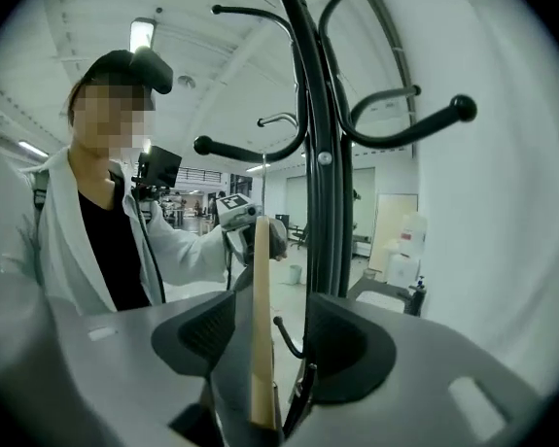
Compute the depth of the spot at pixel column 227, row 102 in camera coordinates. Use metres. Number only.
1.855
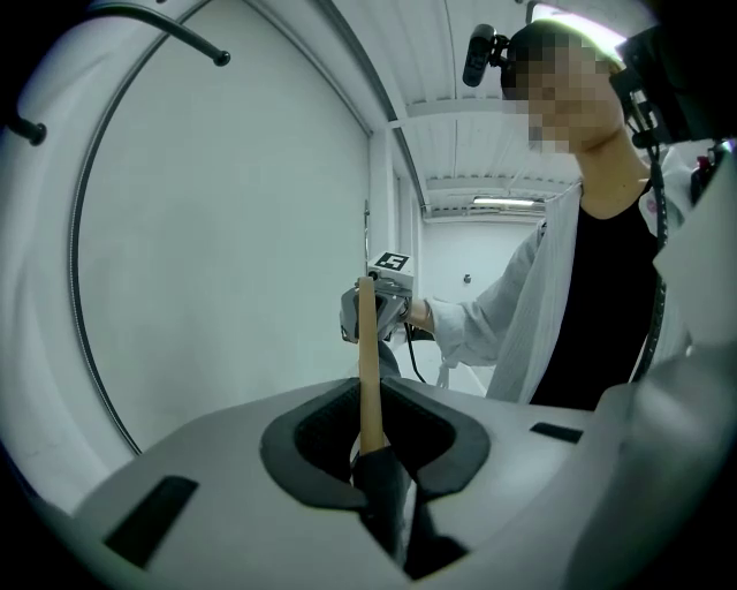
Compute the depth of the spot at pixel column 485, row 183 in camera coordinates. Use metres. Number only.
2.569
